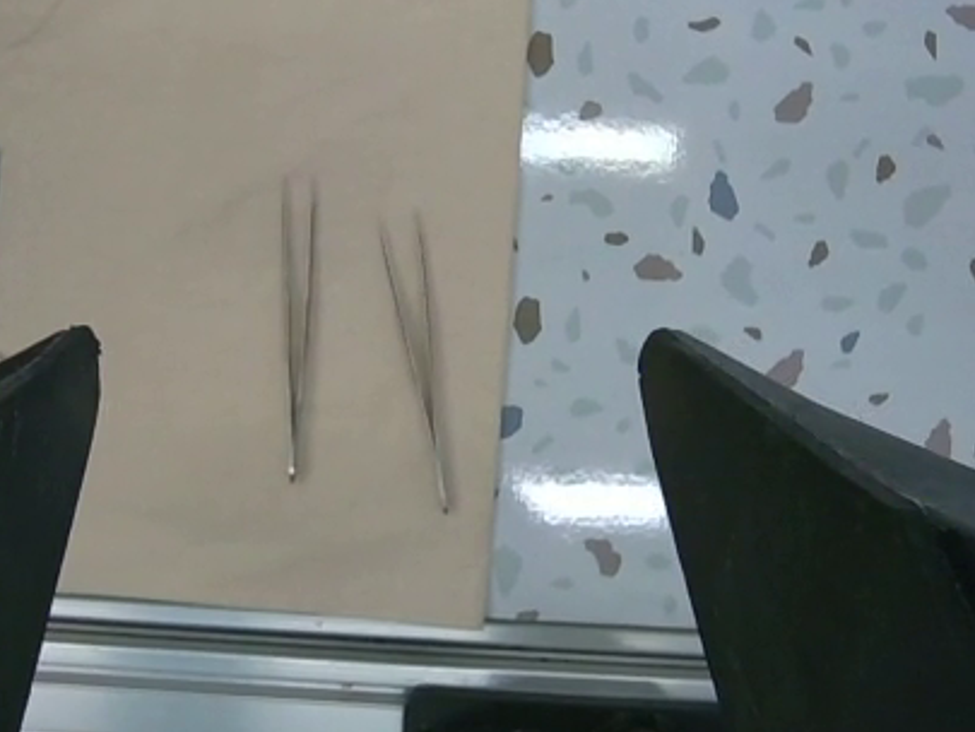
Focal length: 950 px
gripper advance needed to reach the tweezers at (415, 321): 159 mm
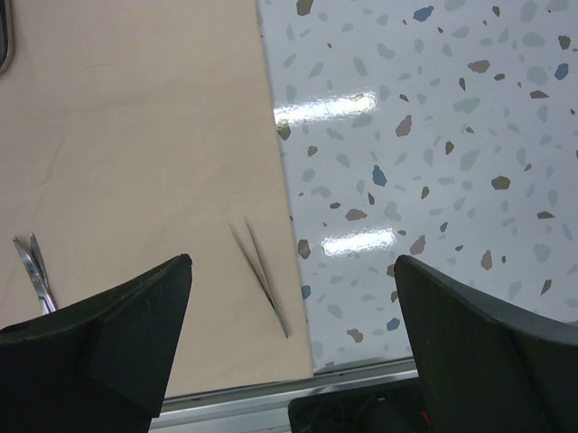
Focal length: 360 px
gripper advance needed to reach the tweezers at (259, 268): 111 mm
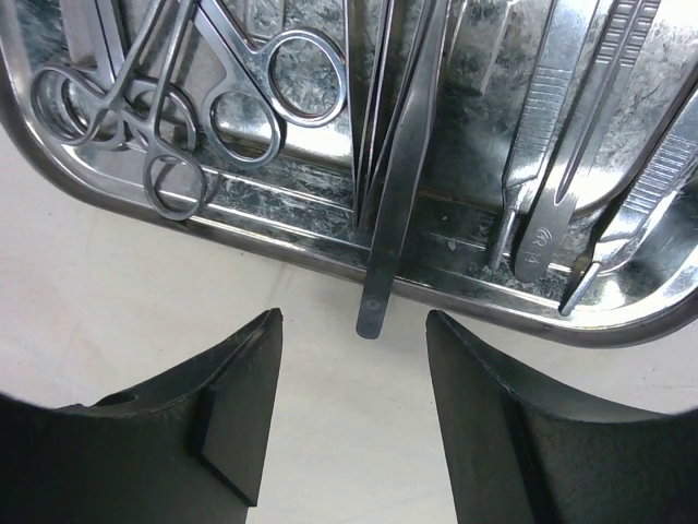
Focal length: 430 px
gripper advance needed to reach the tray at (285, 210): 32 mm
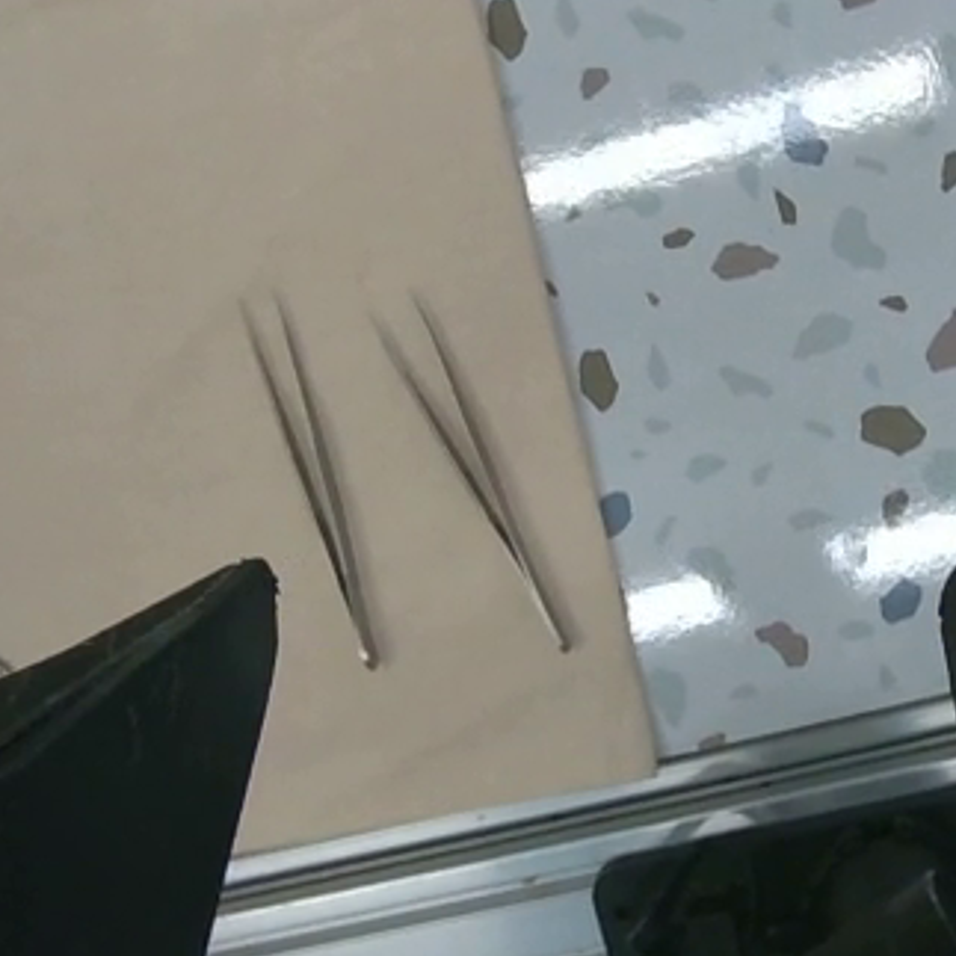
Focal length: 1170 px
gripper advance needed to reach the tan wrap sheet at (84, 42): 275 mm
